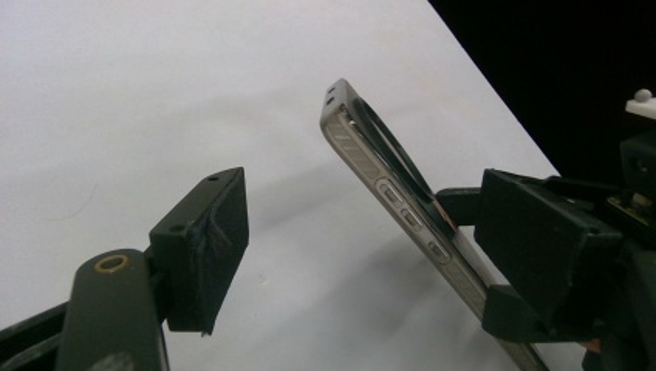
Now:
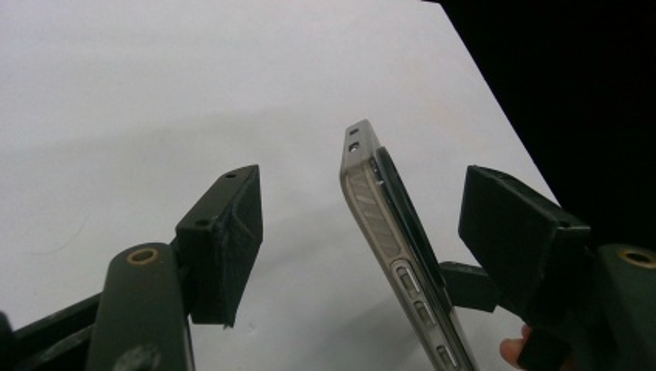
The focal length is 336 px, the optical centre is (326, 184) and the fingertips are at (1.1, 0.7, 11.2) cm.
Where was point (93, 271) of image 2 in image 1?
[107, 232]
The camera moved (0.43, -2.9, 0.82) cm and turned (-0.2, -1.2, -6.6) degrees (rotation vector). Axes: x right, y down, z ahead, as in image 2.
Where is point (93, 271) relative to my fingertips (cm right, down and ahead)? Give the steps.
In image 1: (107, 232)
Lens distortion: small
Without the rotation = (107, 232) rotated by (0.2, 1.2, 6.6) degrees = (113, 205)
Parallax in y = 205 - 271 = -66 px
Pixels from centre = 205 - 184 = 21 px
Depth = (focal length * move down - pixels from centre * move ahead) / parallax = (336 * (-2.9) - 21 * 0.82) / (-66) = (-974.4 - 17.22) / (-66) = -991.62 / (-66) = 15.0 cm
Right of the camera = (x - centre x) * depth / focal length = (93 - 326) * 15.0 / 336 = -10.4 cm
Down from the camera = (y - centre y) * depth / focal length = (271 - 184) * 15.0 / 336 = 3.9 cm
Offset = (right, down, depth) - fingertips = (-10.4, 3.9, 15.0) - (1.1, 0.7, 11.2) = (-11.5, 3.2, 3.8) cm
Would the fingertips close on that exact spot? no
